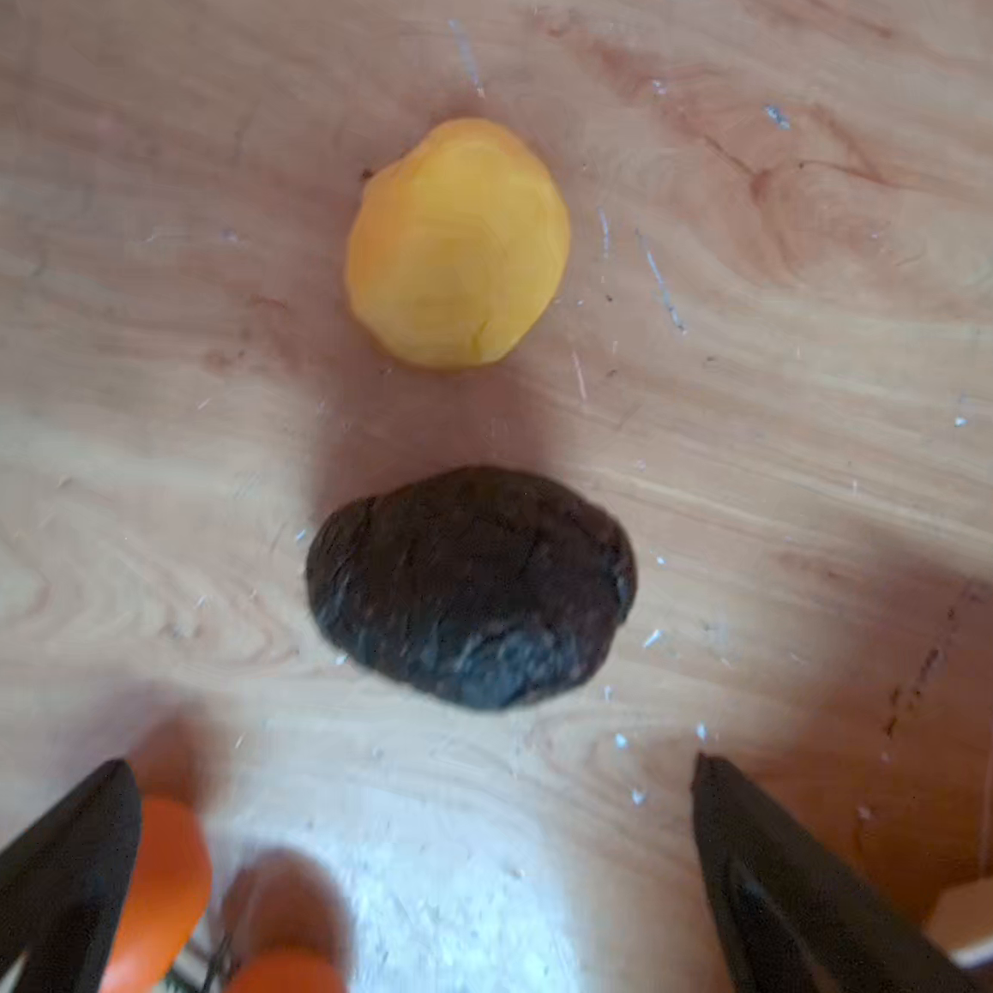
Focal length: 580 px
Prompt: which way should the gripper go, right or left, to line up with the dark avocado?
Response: Right.

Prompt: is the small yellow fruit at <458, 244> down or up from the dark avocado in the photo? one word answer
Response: Up.

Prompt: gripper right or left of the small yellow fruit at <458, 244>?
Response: Left.

